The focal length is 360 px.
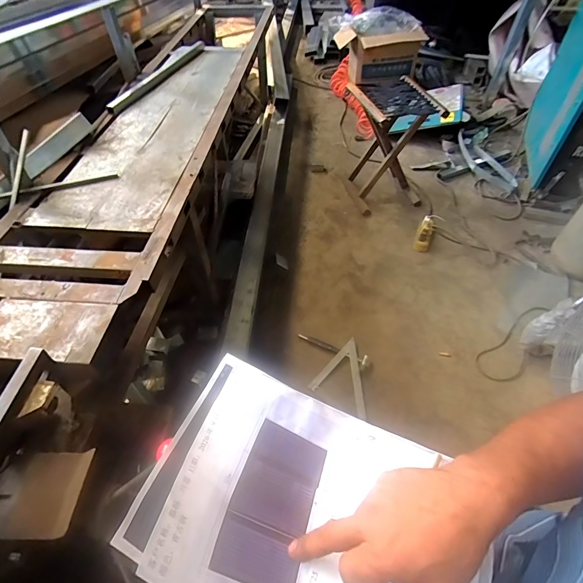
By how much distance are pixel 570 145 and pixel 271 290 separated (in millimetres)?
1350

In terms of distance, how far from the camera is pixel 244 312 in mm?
1115

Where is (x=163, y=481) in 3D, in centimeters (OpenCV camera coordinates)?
(-11.6, 17.2, 32.7)

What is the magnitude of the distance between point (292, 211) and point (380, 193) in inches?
16.62

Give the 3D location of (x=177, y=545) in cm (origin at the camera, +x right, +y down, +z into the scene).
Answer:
(-9.5, 21.0, 29.9)

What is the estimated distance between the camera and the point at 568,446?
33.2 centimetres

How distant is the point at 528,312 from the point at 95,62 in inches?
72.74

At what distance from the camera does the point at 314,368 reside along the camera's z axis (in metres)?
1.09

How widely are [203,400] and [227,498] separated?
9.8 cm

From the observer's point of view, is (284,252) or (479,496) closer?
(479,496)

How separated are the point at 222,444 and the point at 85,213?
2.184 ft

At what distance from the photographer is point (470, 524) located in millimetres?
278

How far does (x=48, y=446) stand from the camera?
0.52m

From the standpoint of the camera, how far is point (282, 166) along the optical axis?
5.506 feet

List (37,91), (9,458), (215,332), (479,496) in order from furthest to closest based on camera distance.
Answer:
(37,91), (215,332), (9,458), (479,496)

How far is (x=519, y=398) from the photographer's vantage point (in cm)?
102.9

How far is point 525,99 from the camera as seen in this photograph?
89.41 inches

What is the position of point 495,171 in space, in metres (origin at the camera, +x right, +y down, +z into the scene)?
(0.998, -0.586, 1.783)

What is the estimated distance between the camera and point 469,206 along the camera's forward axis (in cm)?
164.2

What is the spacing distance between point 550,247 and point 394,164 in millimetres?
700

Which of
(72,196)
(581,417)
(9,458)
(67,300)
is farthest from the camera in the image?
(72,196)

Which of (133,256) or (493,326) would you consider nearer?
(133,256)

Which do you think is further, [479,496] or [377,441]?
[377,441]
